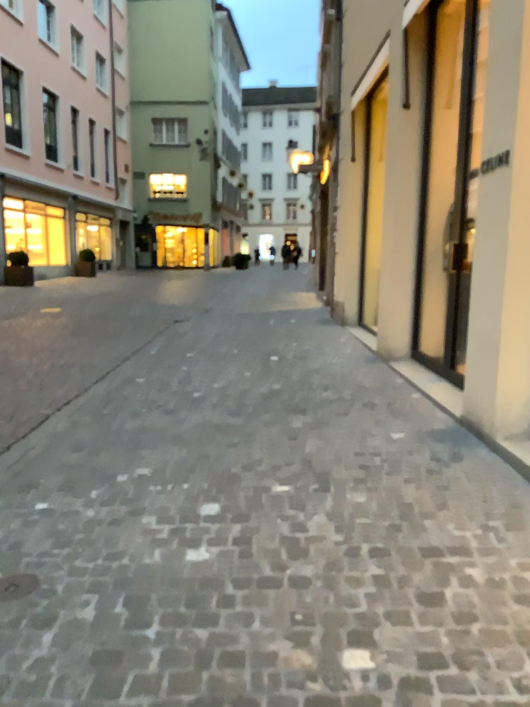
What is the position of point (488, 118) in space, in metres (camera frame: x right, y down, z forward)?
(1.33, -1.34, 3.41)

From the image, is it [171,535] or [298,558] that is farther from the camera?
[171,535]

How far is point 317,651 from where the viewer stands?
177cm

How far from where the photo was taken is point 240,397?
488cm

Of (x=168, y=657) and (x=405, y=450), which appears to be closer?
(x=168, y=657)

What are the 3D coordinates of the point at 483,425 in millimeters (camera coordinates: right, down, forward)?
(1368, 496, 3604)

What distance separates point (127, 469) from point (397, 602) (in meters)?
1.81

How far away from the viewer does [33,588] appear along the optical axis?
213cm

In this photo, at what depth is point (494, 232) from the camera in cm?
351

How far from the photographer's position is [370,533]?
251 cm

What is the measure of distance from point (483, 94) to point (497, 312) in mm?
1292

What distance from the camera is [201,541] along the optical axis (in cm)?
246

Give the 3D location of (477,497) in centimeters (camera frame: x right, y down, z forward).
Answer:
(107, 75, 288)

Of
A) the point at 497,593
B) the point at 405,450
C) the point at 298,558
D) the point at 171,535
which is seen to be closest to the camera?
the point at 497,593

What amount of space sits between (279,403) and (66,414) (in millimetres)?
1664

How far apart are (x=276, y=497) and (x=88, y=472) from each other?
3.69ft

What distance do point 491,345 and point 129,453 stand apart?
2.33 m

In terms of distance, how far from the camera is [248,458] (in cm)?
348

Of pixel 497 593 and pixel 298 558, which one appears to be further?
pixel 298 558

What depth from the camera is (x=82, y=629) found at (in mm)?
1884

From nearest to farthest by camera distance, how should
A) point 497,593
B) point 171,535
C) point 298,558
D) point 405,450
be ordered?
point 497,593, point 298,558, point 171,535, point 405,450

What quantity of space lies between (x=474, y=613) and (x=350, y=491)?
105 centimetres

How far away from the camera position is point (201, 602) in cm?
202
